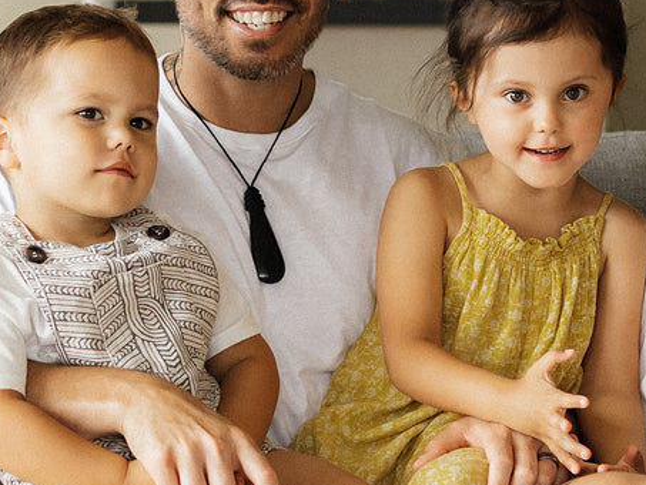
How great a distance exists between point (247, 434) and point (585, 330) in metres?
0.46

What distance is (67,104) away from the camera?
57.9 inches

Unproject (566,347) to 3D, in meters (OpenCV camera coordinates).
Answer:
(0.30, 0.13, 1.65)

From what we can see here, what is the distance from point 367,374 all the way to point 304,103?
38 centimetres

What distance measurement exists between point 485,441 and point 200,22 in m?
0.64

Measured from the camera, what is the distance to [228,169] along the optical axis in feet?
5.72

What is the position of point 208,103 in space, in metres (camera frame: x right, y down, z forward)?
(-0.14, -0.18, 1.78)

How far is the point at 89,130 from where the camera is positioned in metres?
1.47

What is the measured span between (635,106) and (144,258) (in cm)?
373

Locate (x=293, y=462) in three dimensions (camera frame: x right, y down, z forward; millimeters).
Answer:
(-32, 238, 1501)

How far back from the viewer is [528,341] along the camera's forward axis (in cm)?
165

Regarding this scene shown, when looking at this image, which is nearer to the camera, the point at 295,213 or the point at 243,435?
the point at 243,435

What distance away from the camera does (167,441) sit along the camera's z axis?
1.35 meters

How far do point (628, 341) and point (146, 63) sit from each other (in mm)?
652

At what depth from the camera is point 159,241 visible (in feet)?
5.07

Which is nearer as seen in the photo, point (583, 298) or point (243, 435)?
point (243, 435)

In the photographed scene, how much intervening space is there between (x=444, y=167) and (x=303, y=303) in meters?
0.24

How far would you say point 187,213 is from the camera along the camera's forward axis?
1.71 meters

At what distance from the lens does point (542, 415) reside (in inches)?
56.2

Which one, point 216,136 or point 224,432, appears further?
point 216,136

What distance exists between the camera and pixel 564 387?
5.34 ft
